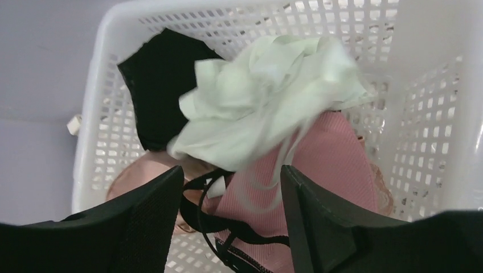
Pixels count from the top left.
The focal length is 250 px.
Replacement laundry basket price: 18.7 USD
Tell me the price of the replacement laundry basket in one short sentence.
The replacement laundry basket costs 18.7 USD.

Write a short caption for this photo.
Assorted clothes in a laundry basket

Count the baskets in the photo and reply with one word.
One

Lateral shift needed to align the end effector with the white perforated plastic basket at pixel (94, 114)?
0.165 m left

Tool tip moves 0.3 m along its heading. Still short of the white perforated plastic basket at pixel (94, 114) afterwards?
no

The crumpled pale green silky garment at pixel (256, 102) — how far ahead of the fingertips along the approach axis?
roughly 0.070 m

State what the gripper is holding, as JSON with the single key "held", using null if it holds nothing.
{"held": null}

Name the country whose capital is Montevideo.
Uruguay

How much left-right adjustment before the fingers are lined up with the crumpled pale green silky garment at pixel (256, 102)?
0.018 m right

